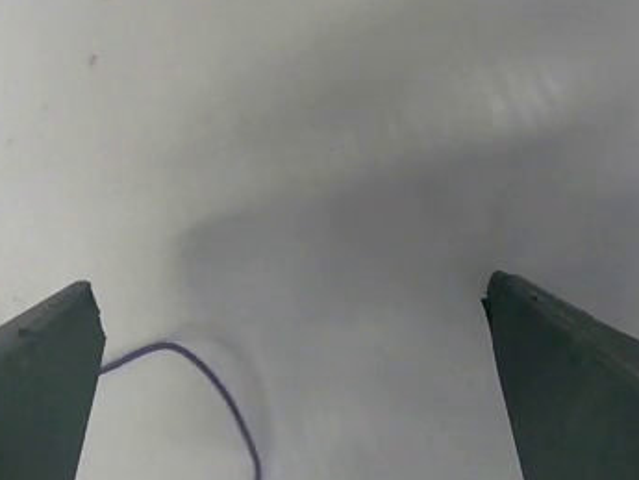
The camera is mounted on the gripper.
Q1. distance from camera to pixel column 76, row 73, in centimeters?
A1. I'd estimate 18.3cm.

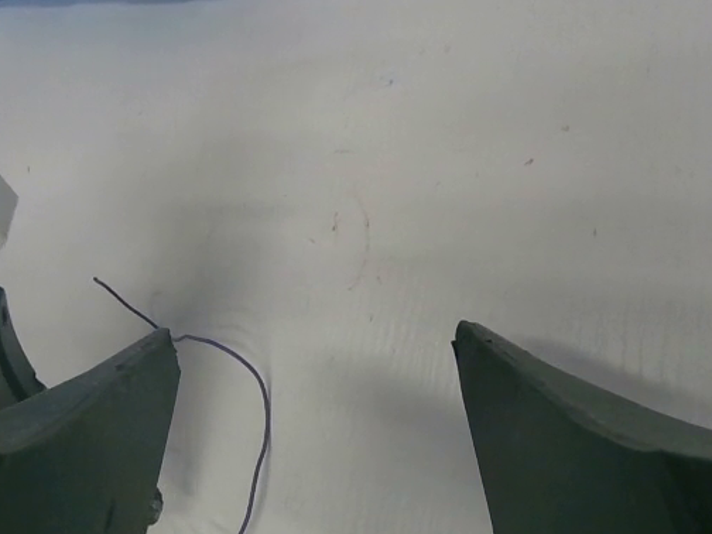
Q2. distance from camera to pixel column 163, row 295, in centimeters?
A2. I'd estimate 29.8cm.

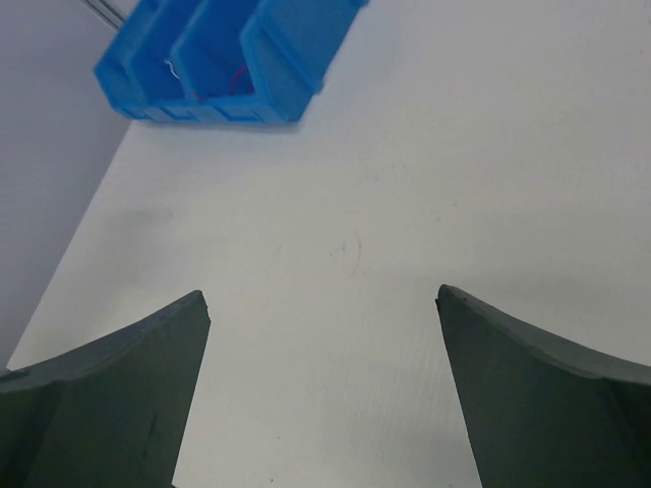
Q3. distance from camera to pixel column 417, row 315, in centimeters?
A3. I'd estimate 28.8cm.

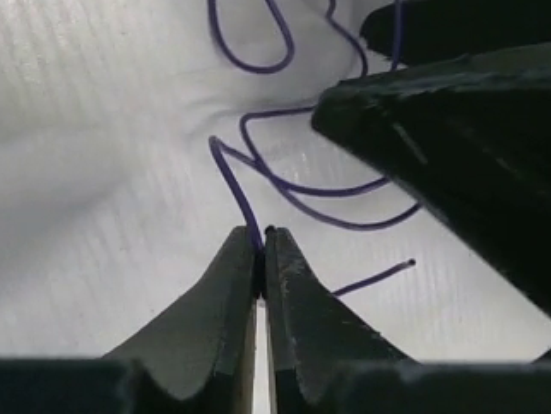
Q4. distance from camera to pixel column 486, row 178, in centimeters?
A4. I'd estimate 15.1cm.

